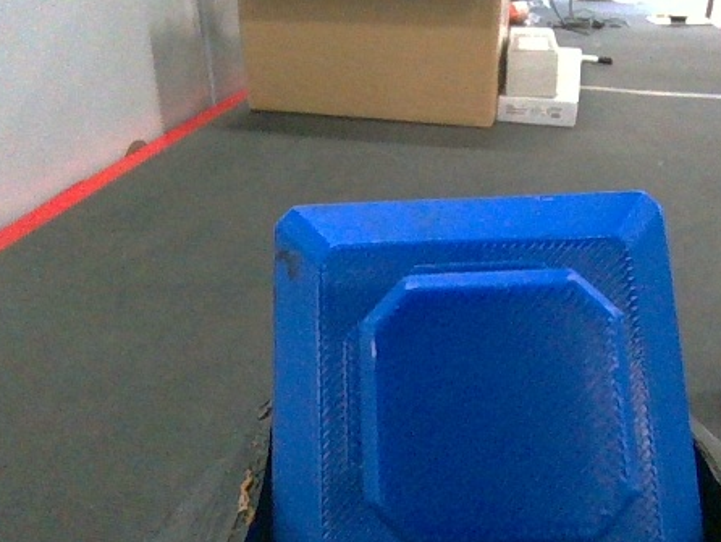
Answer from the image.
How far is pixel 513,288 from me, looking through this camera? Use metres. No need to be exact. 0.07 m
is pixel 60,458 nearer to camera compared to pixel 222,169 yes
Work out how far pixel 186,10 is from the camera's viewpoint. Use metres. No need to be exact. 1.16 m
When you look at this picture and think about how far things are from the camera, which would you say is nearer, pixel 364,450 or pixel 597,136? pixel 364,450
